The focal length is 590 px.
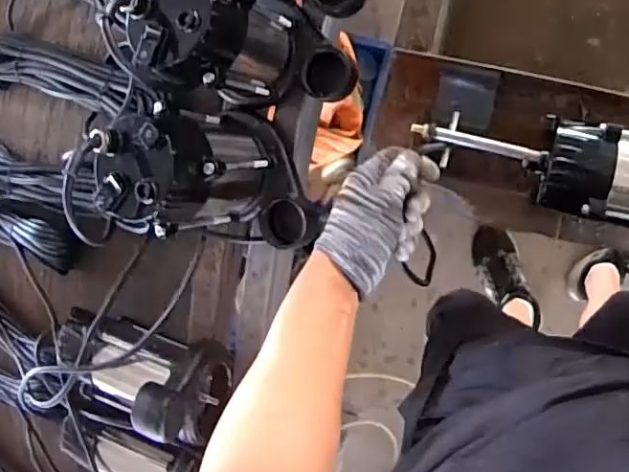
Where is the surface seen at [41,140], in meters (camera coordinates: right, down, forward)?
(-0.374, -0.110, 0.722)

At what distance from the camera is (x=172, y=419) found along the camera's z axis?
564 millimetres

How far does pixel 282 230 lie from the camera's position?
0.629 m

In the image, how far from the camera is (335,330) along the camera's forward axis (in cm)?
47.9

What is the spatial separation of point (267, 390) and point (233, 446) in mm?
51

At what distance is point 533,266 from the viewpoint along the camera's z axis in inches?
50.97

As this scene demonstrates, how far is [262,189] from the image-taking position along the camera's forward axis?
59.8 centimetres

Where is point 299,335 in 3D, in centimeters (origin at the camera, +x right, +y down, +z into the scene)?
(-1.3, 7.5, 44.6)

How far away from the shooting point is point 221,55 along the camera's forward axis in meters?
0.470

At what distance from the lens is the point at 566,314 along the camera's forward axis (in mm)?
1285

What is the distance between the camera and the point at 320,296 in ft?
1.539

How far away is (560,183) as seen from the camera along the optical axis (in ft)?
1.564

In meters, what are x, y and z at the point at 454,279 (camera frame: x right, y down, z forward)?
(0.317, 0.101, 1.325)
